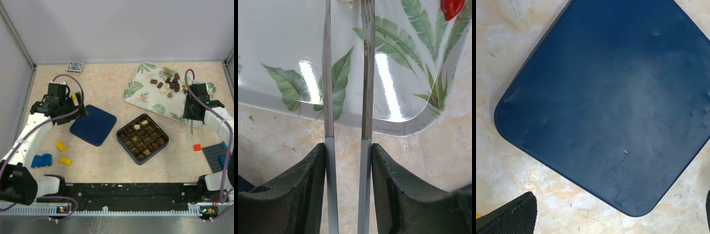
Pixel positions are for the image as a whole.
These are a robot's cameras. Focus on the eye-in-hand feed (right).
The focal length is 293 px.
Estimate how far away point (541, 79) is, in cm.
24.4
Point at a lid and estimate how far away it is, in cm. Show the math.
Pixel: (617, 99)
Edges: (544, 36), (699, 151)
Span in pixels = √((699 - 544)² + (151 - 36)²) = 193 px
Physical span ≈ 18.6 cm
Depth = focal length × physical span / span in pixels = 293 × 18.6 / 193 = 28.2 cm
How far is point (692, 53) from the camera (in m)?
0.274
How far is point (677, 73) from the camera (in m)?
0.277
